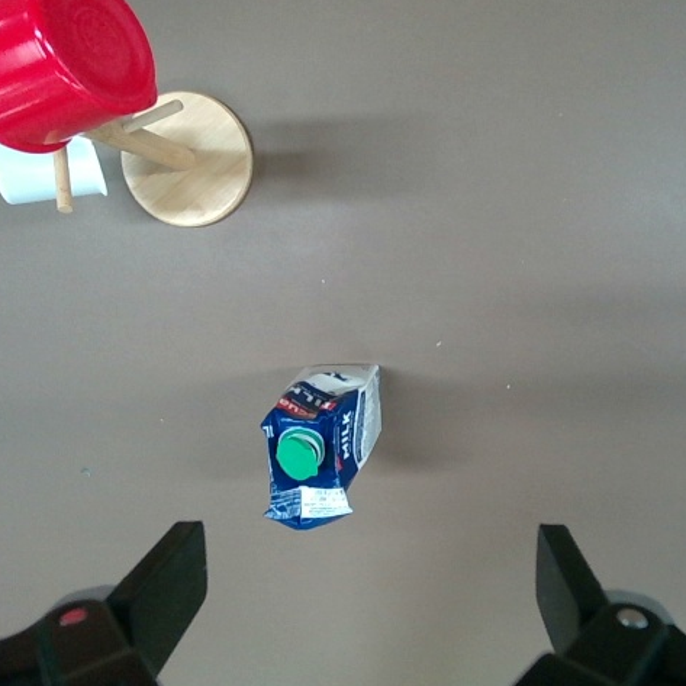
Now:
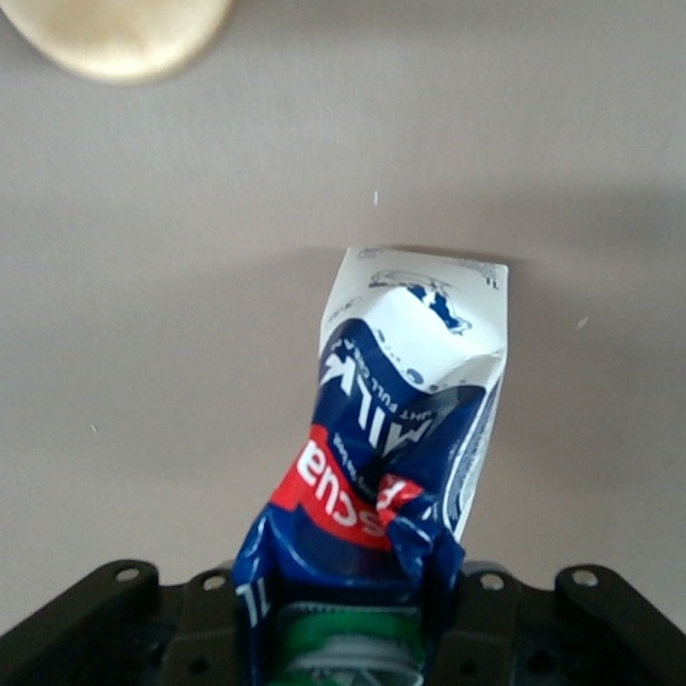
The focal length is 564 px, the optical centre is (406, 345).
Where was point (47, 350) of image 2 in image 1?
[137, 372]
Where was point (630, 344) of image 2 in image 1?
[466, 355]
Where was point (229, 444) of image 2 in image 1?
[242, 425]
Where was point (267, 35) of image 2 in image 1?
[265, 203]
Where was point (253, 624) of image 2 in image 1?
on the gripper
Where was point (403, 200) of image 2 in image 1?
[337, 282]
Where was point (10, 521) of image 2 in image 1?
[104, 484]
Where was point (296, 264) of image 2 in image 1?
[281, 318]
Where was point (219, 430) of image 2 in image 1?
[236, 417]
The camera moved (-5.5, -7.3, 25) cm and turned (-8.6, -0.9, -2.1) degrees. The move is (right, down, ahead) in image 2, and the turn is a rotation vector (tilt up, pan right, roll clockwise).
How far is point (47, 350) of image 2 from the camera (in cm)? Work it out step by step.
Match in image 1: (137, 372)
Lens distortion: small
Without the rotation = (137, 372) rotated by (8.6, 0.9, 2.1) degrees = (147, 278)
Disparity in x = 147 - 47 = 100 px
Pixels from centre = 147 - 406 = -259 px
Depth = (focal length * move right - pixels from centre * move ahead) / disparity = (564 * (-5.5) - (-259) * 25) / 100 = (-3102 - (-6475)) / 100 = 3373 / 100 = 33.7 cm
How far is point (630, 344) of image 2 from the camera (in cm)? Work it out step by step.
Match in image 1: (466, 355)
Lens distortion: small
Without the rotation = (466, 355) rotated by (8.6, 0.9, 2.1) degrees = (477, 272)
Disparity in x = 477 - 630 = -153 px
Pixels from centre = 477 - 406 = 71 px
Depth = (focal length * move right - pixels from centre * move ahead) / disparity = (564 * (-5.5) - 71 * 25) / (-153) = (-3102 - 1775) / (-153) = -4877 / (-153) = 31.9 cm
